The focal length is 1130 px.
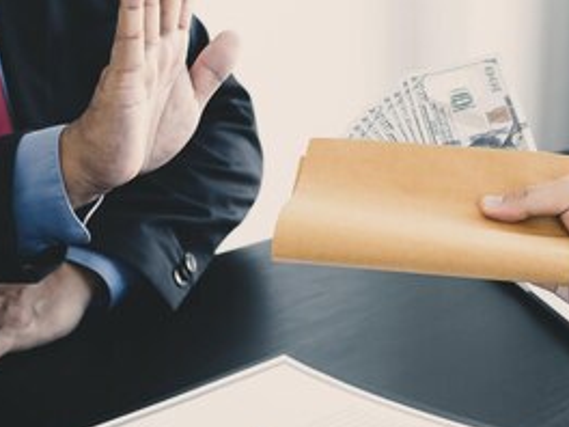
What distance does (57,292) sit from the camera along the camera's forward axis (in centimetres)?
124

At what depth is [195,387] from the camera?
41.2 inches

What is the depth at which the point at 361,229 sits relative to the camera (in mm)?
926

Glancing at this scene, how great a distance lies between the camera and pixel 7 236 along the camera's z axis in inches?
45.0

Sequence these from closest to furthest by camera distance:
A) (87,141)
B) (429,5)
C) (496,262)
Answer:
(496,262)
(87,141)
(429,5)

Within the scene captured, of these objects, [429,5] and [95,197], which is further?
[429,5]

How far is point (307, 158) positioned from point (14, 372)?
36cm

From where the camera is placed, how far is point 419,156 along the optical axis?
104cm

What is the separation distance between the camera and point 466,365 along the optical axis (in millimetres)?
1070

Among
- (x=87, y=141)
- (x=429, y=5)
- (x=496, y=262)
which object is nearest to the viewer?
(x=496, y=262)

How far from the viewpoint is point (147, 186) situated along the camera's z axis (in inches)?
55.2

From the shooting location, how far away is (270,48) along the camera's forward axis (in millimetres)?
2613

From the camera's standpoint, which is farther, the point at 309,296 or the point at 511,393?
the point at 309,296

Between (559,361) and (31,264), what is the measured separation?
1.77 ft

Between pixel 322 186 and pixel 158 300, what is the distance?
1.08ft

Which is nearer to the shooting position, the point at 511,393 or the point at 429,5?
the point at 511,393

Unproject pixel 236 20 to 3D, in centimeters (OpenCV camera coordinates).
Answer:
(-10, -42, 255)

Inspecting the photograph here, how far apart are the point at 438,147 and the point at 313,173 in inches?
4.8

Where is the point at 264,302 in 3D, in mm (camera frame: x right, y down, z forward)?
(-22, 99, 1260)

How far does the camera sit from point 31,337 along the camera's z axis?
120 cm

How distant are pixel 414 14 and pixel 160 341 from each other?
1771mm

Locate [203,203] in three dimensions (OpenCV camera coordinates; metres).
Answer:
(-0.10, -0.01, 1.40)

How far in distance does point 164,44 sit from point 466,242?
440 mm
